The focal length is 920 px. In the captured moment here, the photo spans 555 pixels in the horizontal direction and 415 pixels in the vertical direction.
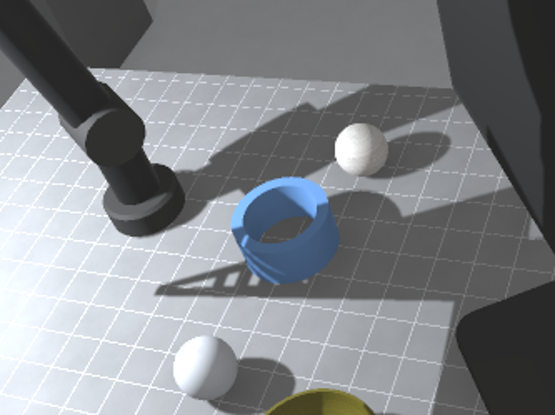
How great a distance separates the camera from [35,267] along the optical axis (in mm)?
1033

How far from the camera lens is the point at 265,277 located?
922 millimetres

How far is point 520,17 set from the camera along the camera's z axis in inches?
21.46

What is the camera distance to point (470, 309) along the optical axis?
836 millimetres

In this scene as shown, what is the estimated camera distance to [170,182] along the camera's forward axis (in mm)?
1013

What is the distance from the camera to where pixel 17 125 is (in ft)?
4.008

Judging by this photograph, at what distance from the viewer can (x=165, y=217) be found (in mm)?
1007

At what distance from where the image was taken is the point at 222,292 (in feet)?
3.064

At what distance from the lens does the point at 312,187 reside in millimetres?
929
